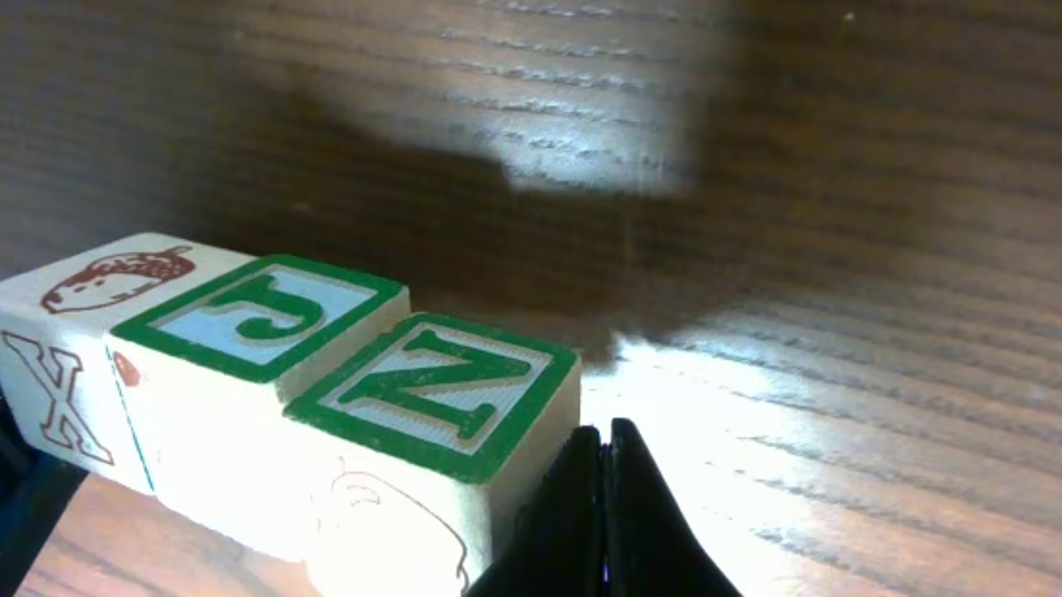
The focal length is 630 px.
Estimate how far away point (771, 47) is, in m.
0.088
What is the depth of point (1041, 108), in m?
0.083
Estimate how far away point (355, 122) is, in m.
0.107
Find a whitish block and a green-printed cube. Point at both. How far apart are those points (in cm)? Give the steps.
Whitish block: at (47, 311), depth ≈ 9.0 cm
Green-printed cube: at (228, 349), depth ≈ 8.3 cm
Difference across the image ≈ 3.0 cm
Depth difference = 9.0 - 8.3 = 0.7 cm
Straight-line distance = √(difference across the image² + depth difference²) = √(3.0² + 0.7²) = 3.1 cm
